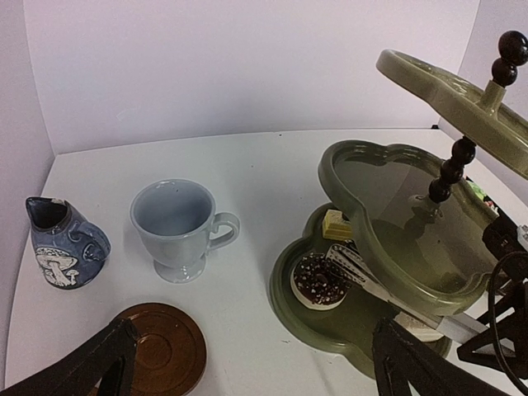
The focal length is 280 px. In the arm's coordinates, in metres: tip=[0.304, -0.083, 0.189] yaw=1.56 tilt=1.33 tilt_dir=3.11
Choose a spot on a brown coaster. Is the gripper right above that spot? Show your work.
Brown coaster: pixel (171, 356)
Where the gripper would land: below the picture
Offset right in the picture ≈ -0.063 m
Offset up in the picture ≈ 0.043 m
Picture right, in the arm's axes = (cos(yaw), sin(yaw)) = (cos(1.56), sin(1.56)) = (0.011, 1.000)
Picture up, in the arm's axes = (-sin(yaw), cos(yaw)) = (-1.000, 0.011)
Move = offset right × picture right + offset up × picture up = -0.063 × (0.011, 1.000) + 0.043 × (-1.000, 0.011) = (-0.044, -0.063) m
New position = tip + move = (0.304, -0.083) + (-0.044, -0.063) = (0.260, -0.146) m
Length of the move = √((-0.044)² + (-0.063)²) = 0.077 m
Lined up (within 0.02 m)? 0.077 ≥ 0.02, so no
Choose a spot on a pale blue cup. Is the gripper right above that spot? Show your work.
Pale blue cup: pixel (175, 220)
Where the gripper would land: below the picture
Offset right in the picture ≈ -0.081 m
Offset up in the picture ≈ 0.190 m
Picture right, in the arm's axes = (cos(yaw), sin(yaw)) = (cos(1.56), sin(1.56)) = (0.011, 1.000)
Picture up, in the arm's axes = (-sin(yaw), cos(yaw)) = (-1.000, 0.011)
Move = offset right × picture right + offset up × picture up = -0.081 × (0.011, 1.000) + 0.190 × (-1.000, 0.011) = (-0.191, -0.079) m
New position = tip + move = (0.304, -0.083) + (-0.191, -0.079) = (0.113, -0.162) m
Length of the move = √((-0.191)² + (-0.079)²) = 0.207 m
Lined up (within 0.02 m)? 0.207 ≥ 0.02, so no
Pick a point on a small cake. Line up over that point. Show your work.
Small cake: pixel (319, 290)
Where the gripper would land: below the picture
Offset right in the picture ≈ 0.088 m
Offset up in the picture ≈ 0.122 m
Picture right, in the arm's axes = (cos(yaw), sin(yaw)) = (cos(1.56), sin(1.56)) = (0.011, 1.000)
Picture up, in the arm's axes = (-sin(yaw), cos(yaw)) = (-1.000, 0.011)
Move = offset right × picture right + offset up × picture up = 0.088 × (0.011, 1.000) + 0.122 × (-1.000, 0.011) = (-0.121, 0.089) m
New position = tip + move = (0.304, -0.083) + (-0.121, 0.089) = (0.183, 0.006) m
Length of the move = √((-0.121)² + 0.089²) = 0.150 m
Lined up before the move (within 0.02 m)? 0.150 ≥ 0.02, so no
